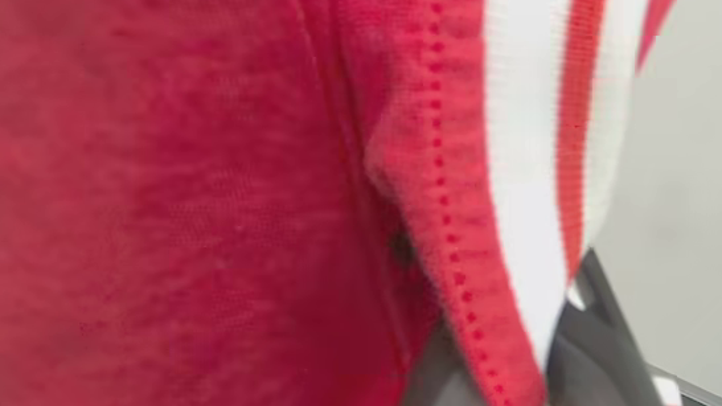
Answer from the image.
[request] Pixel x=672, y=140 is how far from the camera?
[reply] Approx. 59.2 centimetres.
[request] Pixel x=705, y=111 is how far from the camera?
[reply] Approx. 56.1 centimetres.
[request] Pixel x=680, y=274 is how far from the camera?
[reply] Approx. 64.0 centimetres.
